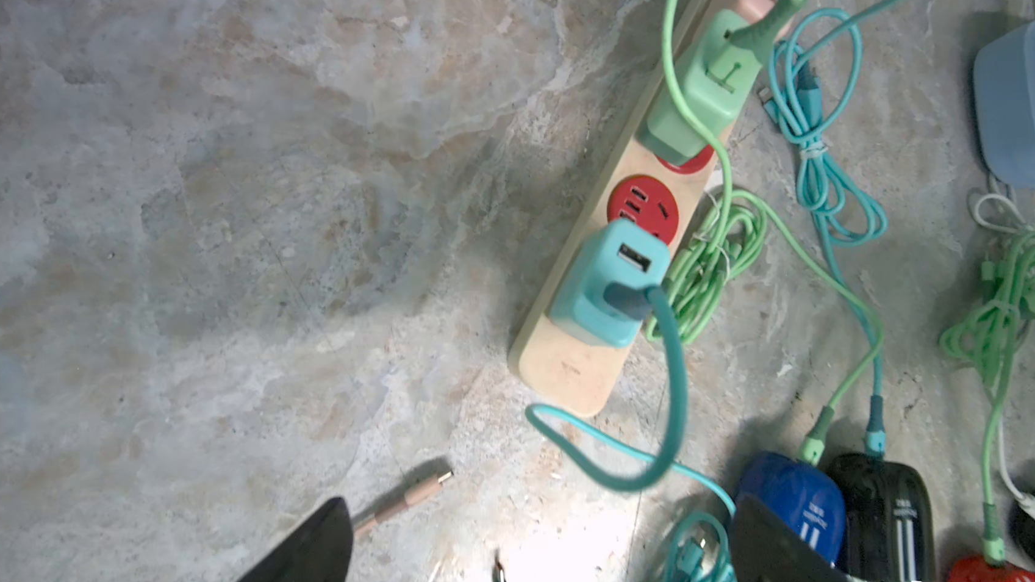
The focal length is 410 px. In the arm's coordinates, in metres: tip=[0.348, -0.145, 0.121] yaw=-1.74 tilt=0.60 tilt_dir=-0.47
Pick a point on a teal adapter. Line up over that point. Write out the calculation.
Teal adapter: at (599, 310)
Spot straight below the gripper: (496, 410)
Gap right in the image ≈ 0.031 m
Gap up in the image ≈ 0.045 m
Image right, in the arm's axes = (cos(yaw), sin(yaw)) = (cos(-1.74), sin(-1.74)) = (-0.168, -0.986)
Image up, in the arm's axes = (-sin(yaw), cos(yaw)) = (0.986, -0.168)
Move = gap right × image right + gap up × image up = 0.031 × (-0.168, -0.986) + 0.045 × (0.986, -0.168) = (0.039, -0.038) m
Target = tip + move = (0.348, -0.145) + (0.039, -0.038) = (0.387, -0.183) m
Distance to move = √(0.039² + (-0.038)²) = 0.054 m
Lined up before the move (within 0.02 m)? 0.054 ≥ 0.02, so no
